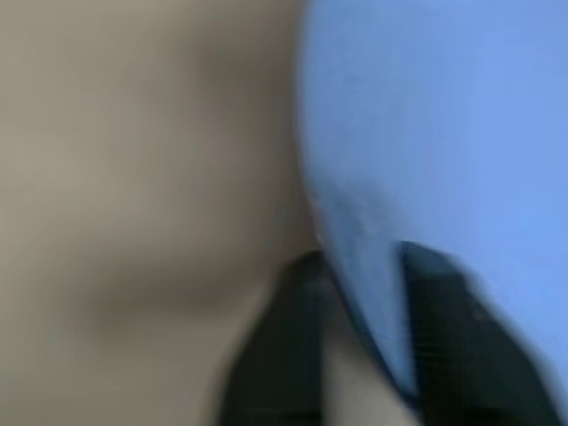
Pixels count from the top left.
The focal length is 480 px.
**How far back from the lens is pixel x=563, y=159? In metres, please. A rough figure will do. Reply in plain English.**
The depth of pixel x=563, y=159 is 0.12 m.

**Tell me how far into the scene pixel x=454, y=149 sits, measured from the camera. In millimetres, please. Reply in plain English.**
Pixel x=454, y=149 appears at a camera distance of 116 mm.

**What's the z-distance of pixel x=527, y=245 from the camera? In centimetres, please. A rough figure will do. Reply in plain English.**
The distance from the camera to pixel x=527, y=245 is 12 cm.

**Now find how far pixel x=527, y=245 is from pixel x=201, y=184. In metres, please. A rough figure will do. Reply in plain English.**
The straight-line distance between pixel x=201, y=184 and pixel x=527, y=245 is 0.08 m.

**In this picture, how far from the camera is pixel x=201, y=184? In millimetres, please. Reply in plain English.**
From where the picture was taken, pixel x=201, y=184 is about 102 mm away.

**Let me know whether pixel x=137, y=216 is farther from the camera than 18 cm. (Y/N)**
N.

